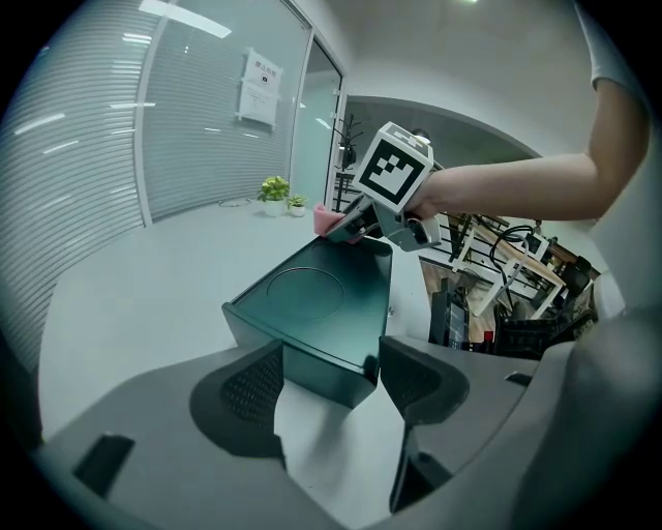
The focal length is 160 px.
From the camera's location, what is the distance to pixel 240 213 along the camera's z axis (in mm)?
577

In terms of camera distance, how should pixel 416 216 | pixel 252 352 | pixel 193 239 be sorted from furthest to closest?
pixel 193 239 > pixel 416 216 > pixel 252 352

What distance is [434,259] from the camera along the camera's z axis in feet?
7.160

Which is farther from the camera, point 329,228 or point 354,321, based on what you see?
point 329,228

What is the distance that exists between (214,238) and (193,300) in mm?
241

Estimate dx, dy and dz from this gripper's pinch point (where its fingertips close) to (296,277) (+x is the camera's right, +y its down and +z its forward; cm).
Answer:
(-3.8, -4.1, 2.7)

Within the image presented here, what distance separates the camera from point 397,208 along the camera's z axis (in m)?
0.156

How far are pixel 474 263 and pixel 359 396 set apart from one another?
3252 mm

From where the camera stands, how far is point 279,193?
53.2 centimetres

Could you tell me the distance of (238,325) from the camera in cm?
10.5

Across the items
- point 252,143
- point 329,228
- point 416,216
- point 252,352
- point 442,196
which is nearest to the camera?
point 252,352

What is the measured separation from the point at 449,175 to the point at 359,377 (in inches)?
8.54

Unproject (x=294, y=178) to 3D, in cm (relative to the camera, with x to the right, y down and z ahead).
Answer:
(-32.2, -77.0, 129.1)

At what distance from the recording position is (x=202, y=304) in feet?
0.622

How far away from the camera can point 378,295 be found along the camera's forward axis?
0.131 meters

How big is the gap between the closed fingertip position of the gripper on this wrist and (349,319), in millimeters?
14

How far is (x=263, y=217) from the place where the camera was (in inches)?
21.74

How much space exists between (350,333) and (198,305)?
22.5 cm

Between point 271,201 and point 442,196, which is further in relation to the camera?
point 271,201

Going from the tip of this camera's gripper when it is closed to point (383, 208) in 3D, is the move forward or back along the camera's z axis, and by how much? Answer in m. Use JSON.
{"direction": "forward", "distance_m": 0.056}

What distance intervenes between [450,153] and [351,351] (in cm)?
397.4

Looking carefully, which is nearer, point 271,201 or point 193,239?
point 193,239

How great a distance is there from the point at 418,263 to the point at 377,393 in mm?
362

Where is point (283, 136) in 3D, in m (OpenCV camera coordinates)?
(-0.350, -0.973, 0.970)

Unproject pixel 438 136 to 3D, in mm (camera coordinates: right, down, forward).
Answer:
(2135, -2526, 2199)

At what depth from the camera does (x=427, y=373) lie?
4.6 centimetres

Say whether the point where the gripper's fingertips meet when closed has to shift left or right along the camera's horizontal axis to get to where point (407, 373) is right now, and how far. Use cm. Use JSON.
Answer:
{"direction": "right", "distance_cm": 2.7}
